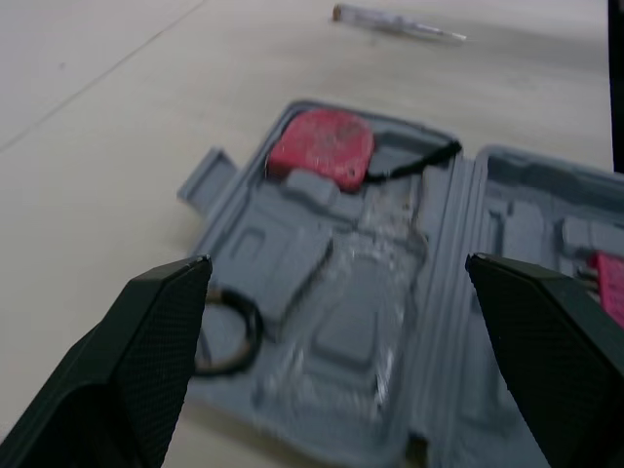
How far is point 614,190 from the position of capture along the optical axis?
0.211m

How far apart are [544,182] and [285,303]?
0.170 metres

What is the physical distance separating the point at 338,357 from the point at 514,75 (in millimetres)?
297

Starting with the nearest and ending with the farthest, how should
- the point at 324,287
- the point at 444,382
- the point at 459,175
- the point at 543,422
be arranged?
the point at 543,422
the point at 444,382
the point at 324,287
the point at 459,175

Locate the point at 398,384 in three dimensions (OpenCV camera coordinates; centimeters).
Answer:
(3.8, 6.3, 16.2)

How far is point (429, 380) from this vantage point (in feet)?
0.527

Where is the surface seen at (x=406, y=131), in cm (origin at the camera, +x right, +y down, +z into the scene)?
(6.4, -7.0, 25.0)

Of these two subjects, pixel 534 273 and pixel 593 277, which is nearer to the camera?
pixel 534 273

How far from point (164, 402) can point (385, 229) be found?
161mm

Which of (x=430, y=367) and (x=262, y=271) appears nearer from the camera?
(x=430, y=367)

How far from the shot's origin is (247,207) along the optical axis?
0.729 ft

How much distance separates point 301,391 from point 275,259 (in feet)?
0.221

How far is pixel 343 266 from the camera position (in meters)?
0.199

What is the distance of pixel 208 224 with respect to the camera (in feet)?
0.686

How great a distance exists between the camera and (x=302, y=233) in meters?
0.210

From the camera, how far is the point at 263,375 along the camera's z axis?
0.167m

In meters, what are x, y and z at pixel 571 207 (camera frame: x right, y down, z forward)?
(0.154, -0.018, 0.220)

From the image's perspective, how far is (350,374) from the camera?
16.8 cm

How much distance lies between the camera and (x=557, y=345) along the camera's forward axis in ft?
0.217

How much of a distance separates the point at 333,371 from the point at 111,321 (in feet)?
0.398

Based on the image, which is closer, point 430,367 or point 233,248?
point 430,367

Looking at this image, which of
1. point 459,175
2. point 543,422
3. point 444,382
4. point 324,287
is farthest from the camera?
point 459,175
